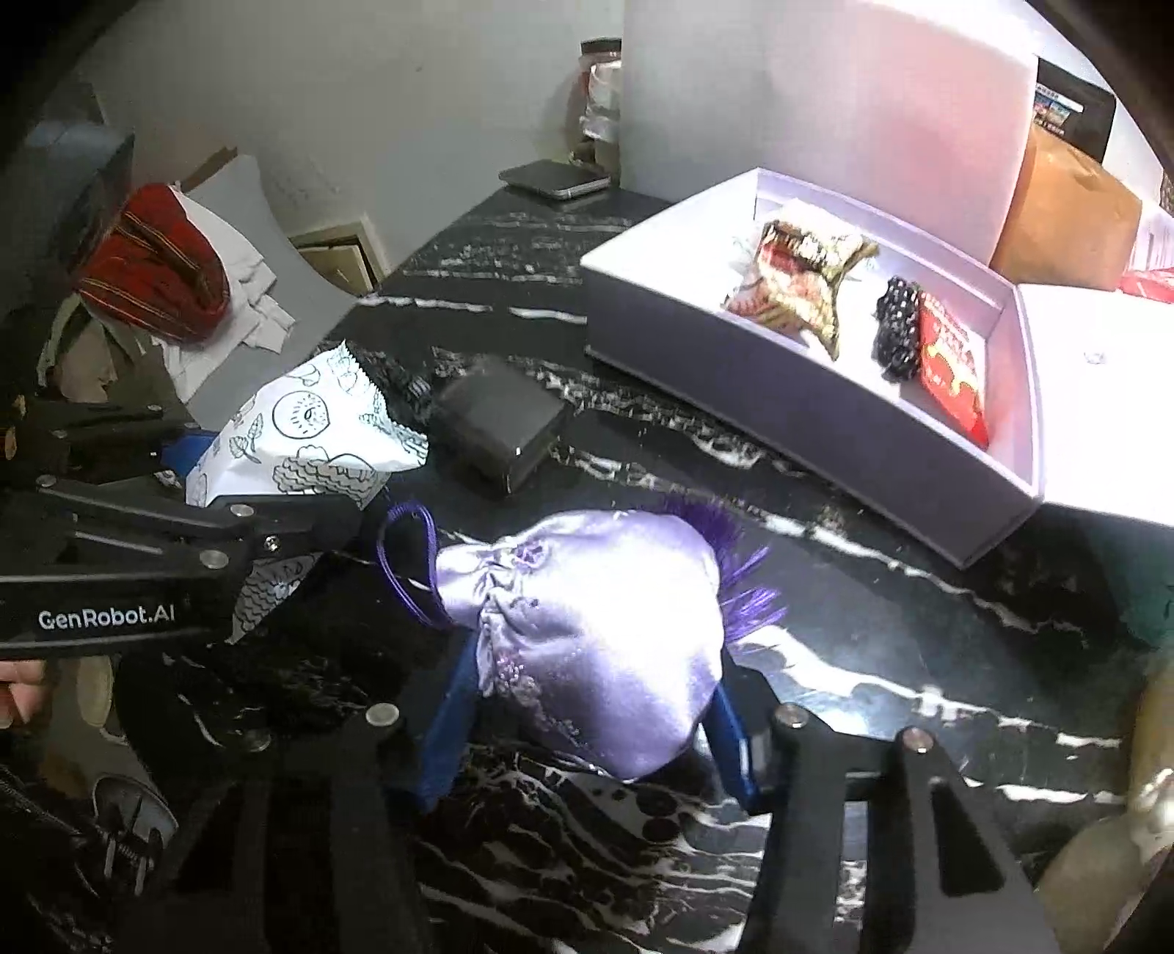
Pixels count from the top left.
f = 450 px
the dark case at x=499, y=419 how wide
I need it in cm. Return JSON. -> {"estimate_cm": 5.1}
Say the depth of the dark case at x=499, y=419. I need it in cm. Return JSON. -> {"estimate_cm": 17.4}
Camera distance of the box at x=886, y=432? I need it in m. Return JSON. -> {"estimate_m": 0.142}
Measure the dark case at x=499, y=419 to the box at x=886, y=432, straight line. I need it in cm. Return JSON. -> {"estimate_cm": 15.2}
